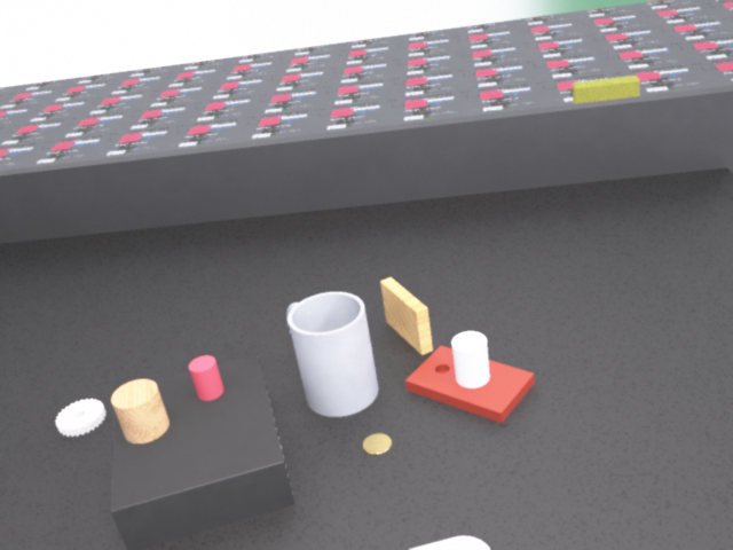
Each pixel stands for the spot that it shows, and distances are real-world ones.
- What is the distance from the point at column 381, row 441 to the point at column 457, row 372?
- 9.0 cm
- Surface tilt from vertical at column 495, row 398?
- 90°
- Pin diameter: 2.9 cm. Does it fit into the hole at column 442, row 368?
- No
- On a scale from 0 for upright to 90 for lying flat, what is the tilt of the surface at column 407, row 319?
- 0°
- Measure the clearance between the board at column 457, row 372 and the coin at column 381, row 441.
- 5.9 cm
